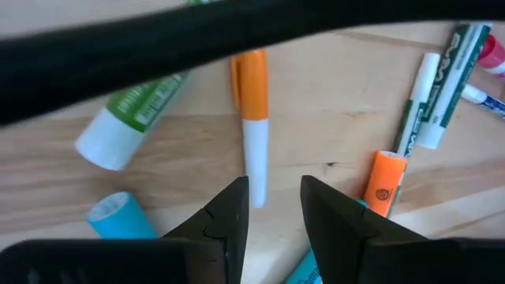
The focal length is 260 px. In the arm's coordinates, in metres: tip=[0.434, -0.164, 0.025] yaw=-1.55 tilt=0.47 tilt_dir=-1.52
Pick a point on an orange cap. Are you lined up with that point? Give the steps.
Orange cap: pixel (252, 115)
Spot straight below the gripper: (255, 170)
Gap right in the image ≈ -0.001 m
Gap up in the image ≈ 0.028 m
Image right, in the arm's axes = (cos(yaw), sin(yaw)) = (cos(-1.55), sin(-1.55)) = (0.021, -1.000)
Image up, in the arm's axes = (-sin(yaw), cos(yaw)) = (1.000, 0.021)
Move = gap right × image right + gap up × image up = -0.001 × (0.021, -1.000) + 0.028 × (1.000, 0.021) = (0.028, 0.002) m
Goal = tip + move = (0.434, -0.164) + (0.028, 0.002) = (0.462, -0.162) m
Length of the move = √(0.028² + 0.002²) = 0.028 m
Lined up (within 0.02 m)? 0.028 ≥ 0.02, so no
